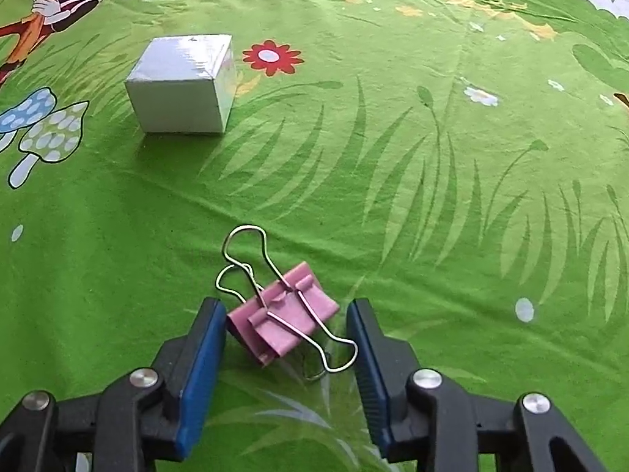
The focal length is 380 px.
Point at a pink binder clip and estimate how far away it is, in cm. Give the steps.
Location: (282, 313)
Endpoints: (237, 338), (316, 279)
Span in pixels = √((316 − 237)² + (338 − 279)²) = 99 px
Physical span ≈ 3.1 cm
Depth = focal length × physical span ÷ span in pixels = 380 × 3.1 ÷ 99 = 11.9 cm
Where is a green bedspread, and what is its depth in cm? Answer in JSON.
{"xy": [432, 136], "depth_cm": 17.2}
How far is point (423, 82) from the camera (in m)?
0.196
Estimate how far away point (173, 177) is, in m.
0.165
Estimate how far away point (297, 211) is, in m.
0.153
